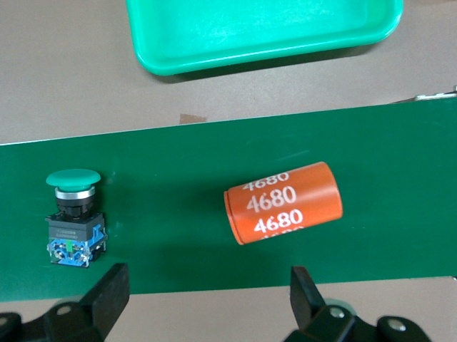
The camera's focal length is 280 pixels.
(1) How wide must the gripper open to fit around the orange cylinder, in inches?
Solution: 1.6 in
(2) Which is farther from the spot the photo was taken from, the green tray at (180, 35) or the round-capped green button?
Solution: The green tray
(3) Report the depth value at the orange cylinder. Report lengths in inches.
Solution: 7.5 in
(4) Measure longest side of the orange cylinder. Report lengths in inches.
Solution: 3.1 in
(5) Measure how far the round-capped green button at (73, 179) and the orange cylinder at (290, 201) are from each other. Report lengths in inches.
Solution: 6.7 in
